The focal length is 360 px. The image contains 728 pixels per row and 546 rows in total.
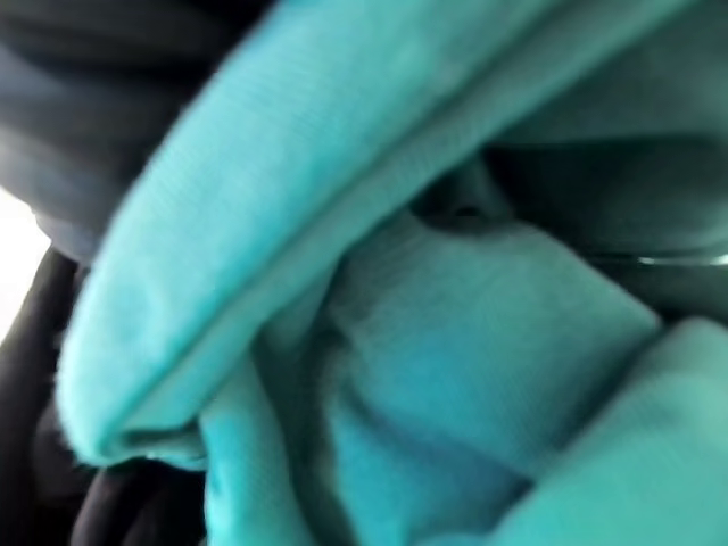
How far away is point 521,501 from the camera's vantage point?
0.207 feet

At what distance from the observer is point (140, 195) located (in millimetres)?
55

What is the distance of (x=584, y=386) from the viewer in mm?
64

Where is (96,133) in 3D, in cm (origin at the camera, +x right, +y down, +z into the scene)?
(-4.7, -2.9, 6.8)

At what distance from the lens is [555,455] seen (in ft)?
0.211

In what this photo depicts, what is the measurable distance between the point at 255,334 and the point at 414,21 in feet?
0.166

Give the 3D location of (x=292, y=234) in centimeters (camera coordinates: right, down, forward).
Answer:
(-0.8, -0.8, 5.4)

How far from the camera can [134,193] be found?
0.055m

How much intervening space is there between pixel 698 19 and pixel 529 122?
0.025m

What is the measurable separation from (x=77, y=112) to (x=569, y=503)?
0.105 metres

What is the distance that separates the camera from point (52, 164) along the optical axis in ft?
0.244

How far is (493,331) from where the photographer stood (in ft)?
0.209

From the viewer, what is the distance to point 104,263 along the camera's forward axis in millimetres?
59

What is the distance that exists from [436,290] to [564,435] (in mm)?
35

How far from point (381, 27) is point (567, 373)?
0.203 ft

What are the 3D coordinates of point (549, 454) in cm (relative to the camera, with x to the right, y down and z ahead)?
(3.6, 3.0, 6.4)

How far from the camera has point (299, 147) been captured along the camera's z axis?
0.159 feet
